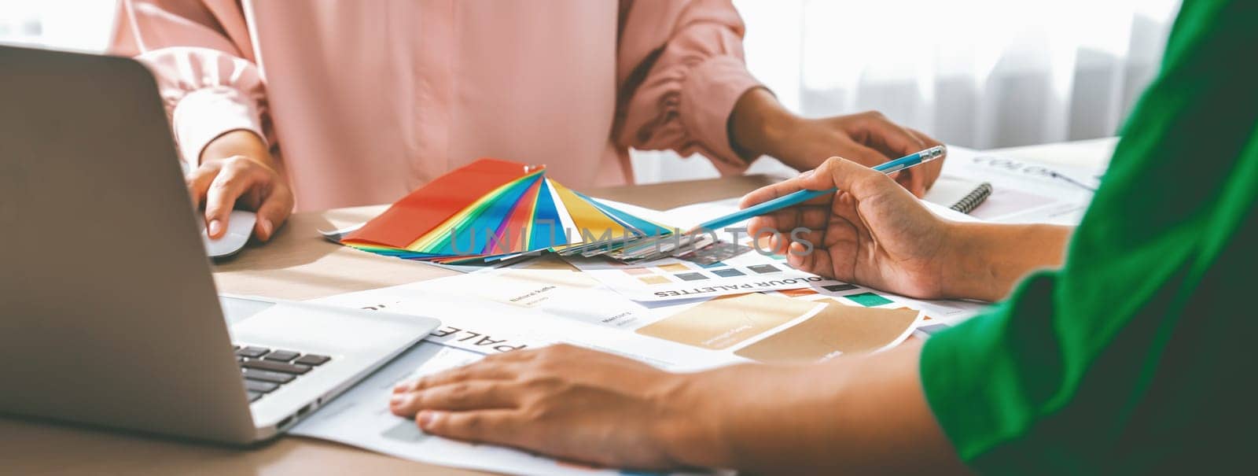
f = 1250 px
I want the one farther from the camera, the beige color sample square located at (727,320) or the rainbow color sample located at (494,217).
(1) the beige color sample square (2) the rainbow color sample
(2)
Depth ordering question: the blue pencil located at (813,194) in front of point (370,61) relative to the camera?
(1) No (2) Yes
(2)
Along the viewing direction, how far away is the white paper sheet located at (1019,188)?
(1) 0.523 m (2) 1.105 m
(2)
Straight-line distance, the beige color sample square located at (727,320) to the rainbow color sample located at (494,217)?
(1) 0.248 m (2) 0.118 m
(1)
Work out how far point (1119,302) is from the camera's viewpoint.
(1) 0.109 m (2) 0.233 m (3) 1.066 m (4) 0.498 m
(4)
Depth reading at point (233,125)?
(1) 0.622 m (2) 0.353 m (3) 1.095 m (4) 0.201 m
(3)
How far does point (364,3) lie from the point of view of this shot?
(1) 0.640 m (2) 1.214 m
(2)
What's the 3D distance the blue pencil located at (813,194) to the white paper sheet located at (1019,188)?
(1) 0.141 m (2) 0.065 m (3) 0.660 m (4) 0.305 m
(4)
